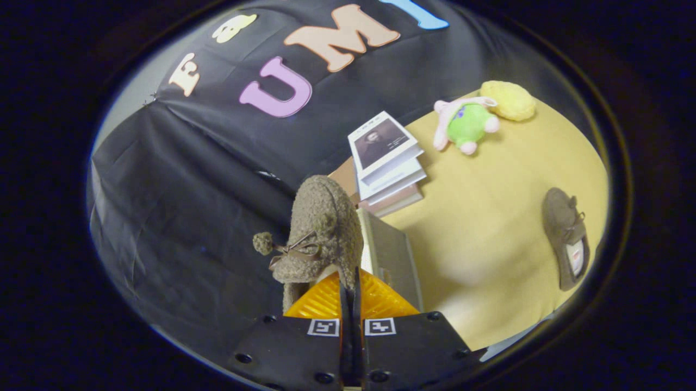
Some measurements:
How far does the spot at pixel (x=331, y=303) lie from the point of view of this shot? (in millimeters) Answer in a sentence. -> The camera sees the spot at pixel (x=331, y=303) at a depth of 93 millimeters.
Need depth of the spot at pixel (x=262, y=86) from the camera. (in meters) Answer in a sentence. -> The spot at pixel (x=262, y=86) is at a depth of 0.546 meters.
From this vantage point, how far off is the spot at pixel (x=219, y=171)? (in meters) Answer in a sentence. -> The z-distance from the camera to the spot at pixel (x=219, y=171) is 0.705 meters.
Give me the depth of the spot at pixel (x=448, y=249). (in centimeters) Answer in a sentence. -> From where the picture was taken, the spot at pixel (x=448, y=249) is about 31.5 centimeters away.
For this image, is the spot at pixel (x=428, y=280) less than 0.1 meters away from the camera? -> No
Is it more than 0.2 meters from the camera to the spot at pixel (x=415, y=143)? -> Yes
